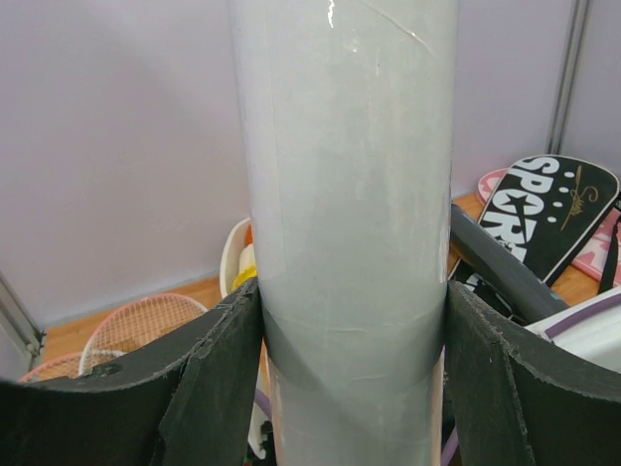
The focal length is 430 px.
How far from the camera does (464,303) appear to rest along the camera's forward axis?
11.6cm

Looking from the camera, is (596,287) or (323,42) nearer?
(323,42)

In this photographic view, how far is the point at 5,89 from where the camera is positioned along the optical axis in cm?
63.4

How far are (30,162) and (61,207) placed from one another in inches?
3.17

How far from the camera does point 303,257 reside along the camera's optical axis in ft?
0.368

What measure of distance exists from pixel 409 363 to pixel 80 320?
32.02 inches

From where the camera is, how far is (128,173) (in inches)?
29.14

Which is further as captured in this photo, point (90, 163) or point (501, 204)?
point (501, 204)

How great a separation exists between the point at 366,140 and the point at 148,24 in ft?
2.178

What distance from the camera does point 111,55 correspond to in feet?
2.144

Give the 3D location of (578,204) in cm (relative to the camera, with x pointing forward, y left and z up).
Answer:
(83.3, -55.8, 6.0)

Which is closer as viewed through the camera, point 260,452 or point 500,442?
point 500,442

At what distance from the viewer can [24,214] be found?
71.9cm

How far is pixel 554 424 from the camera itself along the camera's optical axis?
60 millimetres

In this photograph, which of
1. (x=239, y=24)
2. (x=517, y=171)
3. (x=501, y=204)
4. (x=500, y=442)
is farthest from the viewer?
(x=517, y=171)

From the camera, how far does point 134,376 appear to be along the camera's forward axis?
0.071m

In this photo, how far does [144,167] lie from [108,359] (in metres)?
0.308

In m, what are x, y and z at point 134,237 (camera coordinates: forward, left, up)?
(0.797, 0.307, -0.009)

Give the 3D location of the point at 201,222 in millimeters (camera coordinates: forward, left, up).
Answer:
(826, 199, 20)

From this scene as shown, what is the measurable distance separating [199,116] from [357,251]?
684mm

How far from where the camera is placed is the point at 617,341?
0.872ft

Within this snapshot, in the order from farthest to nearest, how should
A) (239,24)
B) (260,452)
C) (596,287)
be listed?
(596,287) > (260,452) > (239,24)

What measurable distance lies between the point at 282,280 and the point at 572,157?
1.119 m
